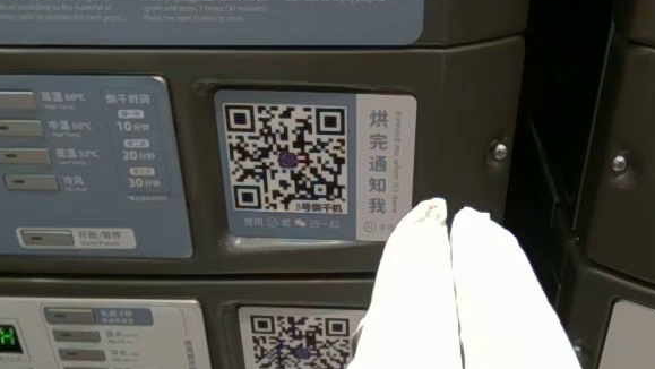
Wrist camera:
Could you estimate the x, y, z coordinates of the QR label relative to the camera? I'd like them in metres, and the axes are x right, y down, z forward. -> -0.051, 0.034, 0.458
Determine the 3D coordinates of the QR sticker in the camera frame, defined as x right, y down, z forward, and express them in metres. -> -0.048, -0.072, 0.379
